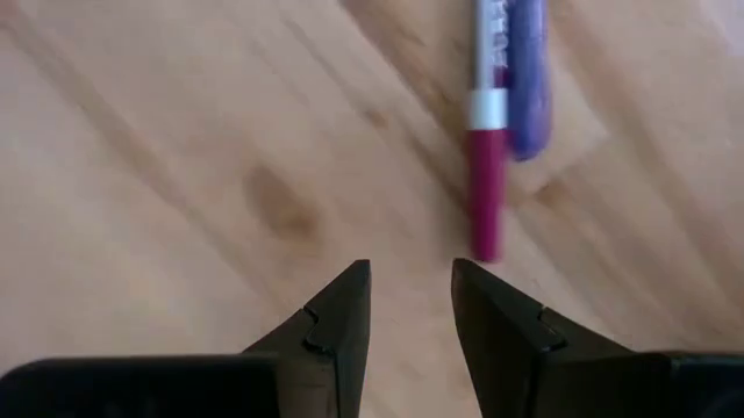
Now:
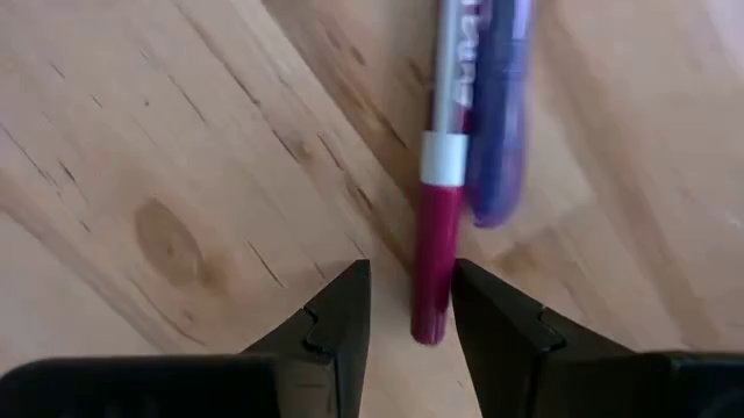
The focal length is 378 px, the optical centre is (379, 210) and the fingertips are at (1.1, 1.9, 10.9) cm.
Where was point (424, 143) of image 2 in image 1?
[470, 99]
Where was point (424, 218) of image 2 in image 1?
[475, 155]
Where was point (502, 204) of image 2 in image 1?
[537, 141]
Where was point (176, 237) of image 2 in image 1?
[277, 194]
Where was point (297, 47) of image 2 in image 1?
[371, 38]
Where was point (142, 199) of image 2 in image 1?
[250, 164]
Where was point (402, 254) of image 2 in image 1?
[457, 191]
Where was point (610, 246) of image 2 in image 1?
[628, 176]
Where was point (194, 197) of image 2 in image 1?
[292, 160]
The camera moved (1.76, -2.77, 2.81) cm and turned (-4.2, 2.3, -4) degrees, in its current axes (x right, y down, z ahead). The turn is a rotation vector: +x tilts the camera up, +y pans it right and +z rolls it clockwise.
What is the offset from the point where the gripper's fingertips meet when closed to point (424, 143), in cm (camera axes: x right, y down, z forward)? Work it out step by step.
Same point in image 1: (470, 99)
Lens distortion: small
Corrected for the turn = (470, 99) rotated by (4.2, -2.3, 4) degrees = (465, 76)
Disparity in y = 76 - 143 = -67 px
Pixels from centre = 76 - 210 = -134 px
Depth = (focal length * move down - pixels from centre * move ahead) / disparity = (378 * (-2.77) - (-134) * 2.81) / (-67) = (-1047.06 - (-376.54)) / (-67) = -670.52 / (-67) = 10.0 cm
Right of the camera = (x - centre x) * depth / focal length = (424 - 379) * 10.0 / 378 = 1.2 cm
Down from the camera = (y - centre y) * depth / focal length = (143 - 210) * 10.0 / 378 = -1.8 cm
Offset = (right, down, depth) - fingertips = (1.2, -1.8, 10.0) - (1.1, 1.9, 10.9) = (0.1, -3.7, -0.9) cm
Between the fingers? no
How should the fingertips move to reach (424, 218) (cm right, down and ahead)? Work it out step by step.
Same point in image 1: (475, 155)
Lens distortion: small
Corrected for the turn = (475, 155) rotated by (4.2, -2.3, 4) degrees = (465, 133)
Disparity in y = 133 - 218 = -85 px
Pixels from centre = 133 - 210 = -77 px
Depth = (focal length * move down - pixels from centre * move ahead) / disparity = (378 * (-2.77) - (-77) * 2.81) / (-85) = (-1047.06 - (-216.37)) / (-85) = -830.69 / (-85) = 9.8 cm
Right of the camera = (x - centre x) * depth / focal length = (424 - 379) * 9.8 / 378 = 1.2 cm
Down from the camera = (y - centre y) * depth / focal length = (218 - 210) * 9.8 / 378 = 0.2 cm
Offset = (right, down, depth) - fingertips = (1.2, 0.2, 9.8) - (1.1, 1.9, 10.9) = (0.1, -1.7, -1.1) cm
Between the fingers? no
